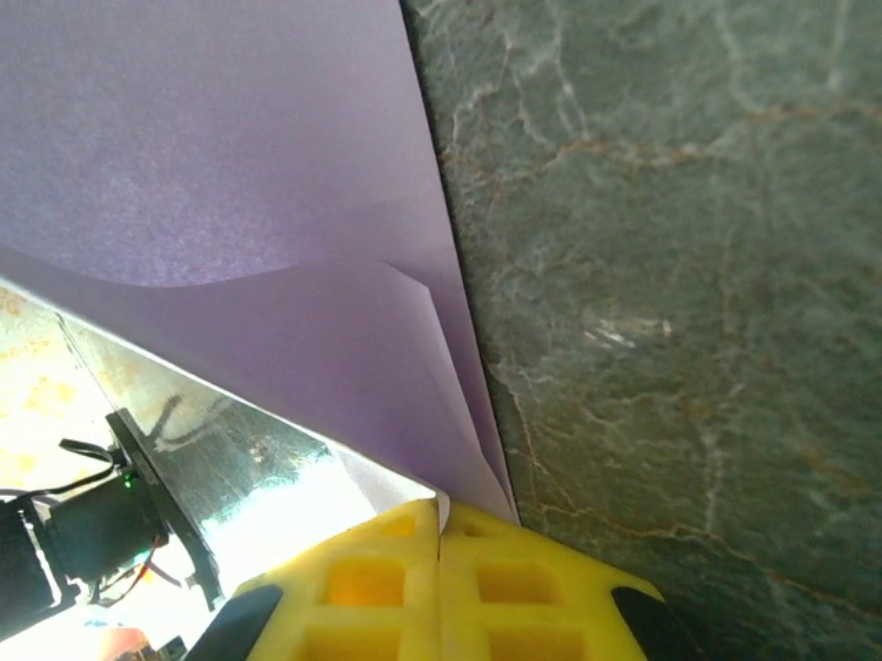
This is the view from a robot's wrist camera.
Prompt: where's the paper at (225, 145) from the tool tip, lateral vertical and depth
Roughly is fine.
Response: 3 centimeters left, 6 centimeters up, 2 centimeters forward

